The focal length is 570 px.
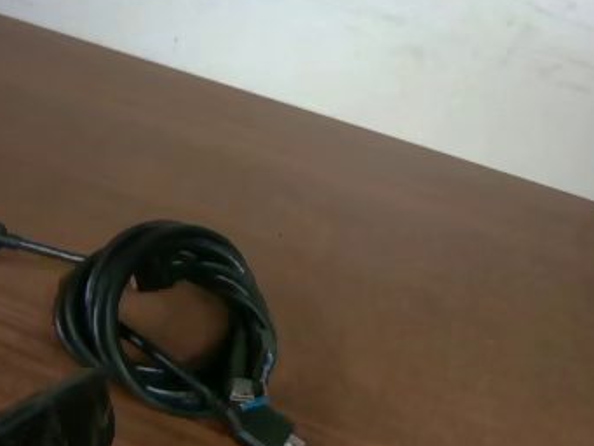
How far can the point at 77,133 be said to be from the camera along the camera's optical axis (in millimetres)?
516

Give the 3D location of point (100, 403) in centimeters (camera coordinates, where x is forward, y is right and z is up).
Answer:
(9.8, -3.1, -2.9)

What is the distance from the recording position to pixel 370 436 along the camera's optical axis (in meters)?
0.295

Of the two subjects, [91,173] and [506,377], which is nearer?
[506,377]

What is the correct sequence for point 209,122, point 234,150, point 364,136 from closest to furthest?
point 234,150, point 209,122, point 364,136

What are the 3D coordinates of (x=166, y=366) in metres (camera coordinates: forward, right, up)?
(0.278, -0.059, -0.067)

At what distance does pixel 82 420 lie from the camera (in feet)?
0.304

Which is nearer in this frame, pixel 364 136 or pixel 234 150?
pixel 234 150

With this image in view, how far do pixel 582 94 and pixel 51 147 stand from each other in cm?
49.4

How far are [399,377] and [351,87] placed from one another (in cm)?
37.6

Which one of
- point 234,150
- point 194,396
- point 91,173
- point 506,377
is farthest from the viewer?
point 234,150

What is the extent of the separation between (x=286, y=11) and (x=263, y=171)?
0.201 metres

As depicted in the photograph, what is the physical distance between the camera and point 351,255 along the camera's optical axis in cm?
43.0

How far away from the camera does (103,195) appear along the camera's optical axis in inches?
17.48

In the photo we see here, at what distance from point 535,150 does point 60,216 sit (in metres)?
0.456

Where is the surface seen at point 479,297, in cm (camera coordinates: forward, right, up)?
(40.9, 13.7, -5.6)

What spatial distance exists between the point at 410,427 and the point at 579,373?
13.7 cm

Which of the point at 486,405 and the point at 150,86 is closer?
the point at 486,405

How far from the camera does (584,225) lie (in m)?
0.531

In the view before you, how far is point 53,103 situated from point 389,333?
0.385 m

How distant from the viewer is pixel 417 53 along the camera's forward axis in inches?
22.70

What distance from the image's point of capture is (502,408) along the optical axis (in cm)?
32.2

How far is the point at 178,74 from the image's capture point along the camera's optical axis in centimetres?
66.8
